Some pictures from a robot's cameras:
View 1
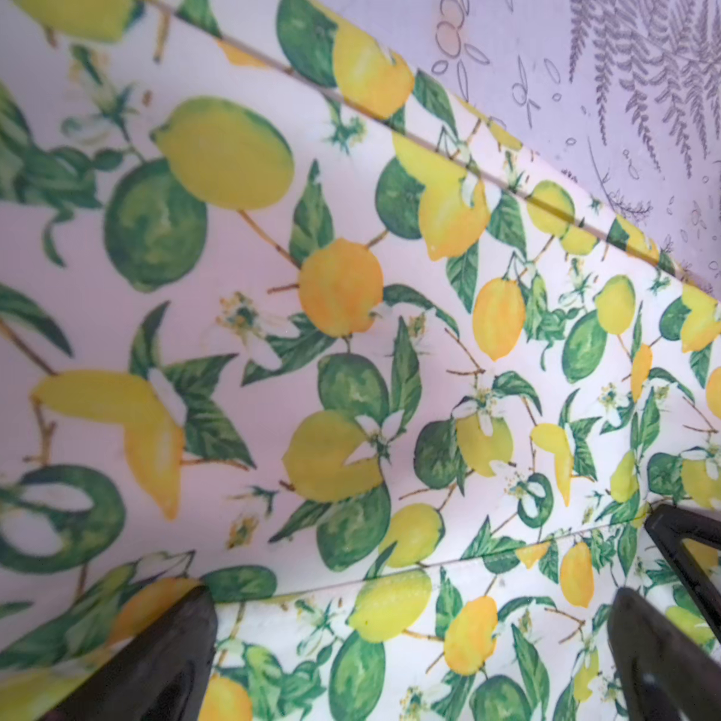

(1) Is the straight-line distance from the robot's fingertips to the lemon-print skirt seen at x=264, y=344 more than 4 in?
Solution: No
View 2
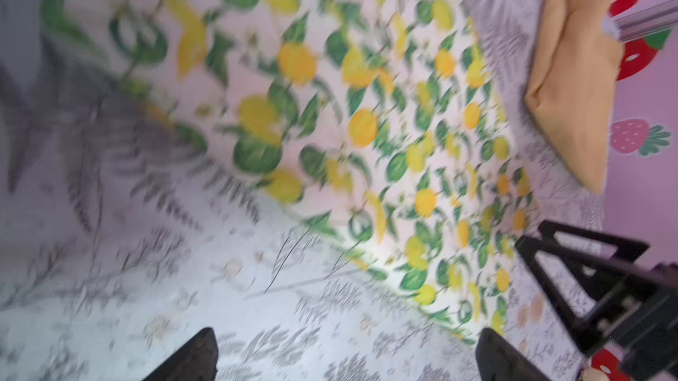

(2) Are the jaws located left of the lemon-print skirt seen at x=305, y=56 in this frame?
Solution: No
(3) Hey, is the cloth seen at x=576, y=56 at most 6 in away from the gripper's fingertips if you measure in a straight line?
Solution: No
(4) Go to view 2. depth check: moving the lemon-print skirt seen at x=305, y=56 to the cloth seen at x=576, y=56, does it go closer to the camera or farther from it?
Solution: farther
